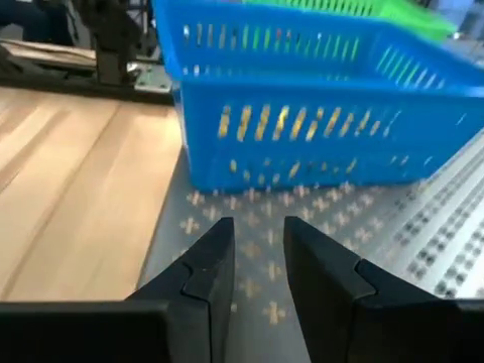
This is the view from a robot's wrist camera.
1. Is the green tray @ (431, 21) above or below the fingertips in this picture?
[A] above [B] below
[A] above
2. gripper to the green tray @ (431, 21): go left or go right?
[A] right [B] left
[A] right
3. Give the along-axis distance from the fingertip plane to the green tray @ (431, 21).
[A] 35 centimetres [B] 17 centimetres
[B] 17 centimetres
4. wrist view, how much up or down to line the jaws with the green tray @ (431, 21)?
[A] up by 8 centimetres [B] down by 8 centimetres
[A] up by 8 centimetres
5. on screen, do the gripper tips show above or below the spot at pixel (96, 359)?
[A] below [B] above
[B] above
